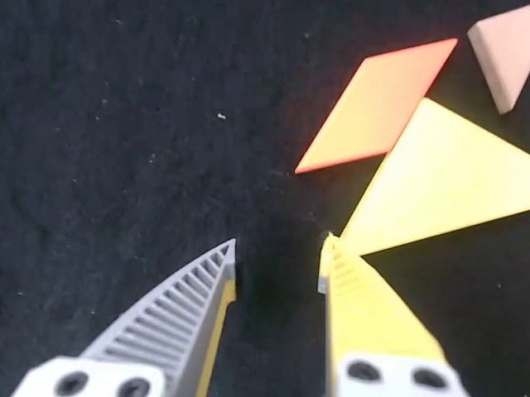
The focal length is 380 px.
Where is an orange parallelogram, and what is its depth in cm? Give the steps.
Pixel: (378, 103)
Opposite edges: (346, 87), (406, 124)
Apparent size = √((406 − 346)² + (124 − 87)²) = 70 px
Real size ≈ 2.6 cm
Depth = focal length × real size / apparent size = 380 × 2.6 / 70 = 14.1 cm
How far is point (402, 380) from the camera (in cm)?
7.1
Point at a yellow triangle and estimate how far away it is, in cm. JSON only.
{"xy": [448, 183], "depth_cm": 13.5}
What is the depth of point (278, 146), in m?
0.143
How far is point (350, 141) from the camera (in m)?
0.138
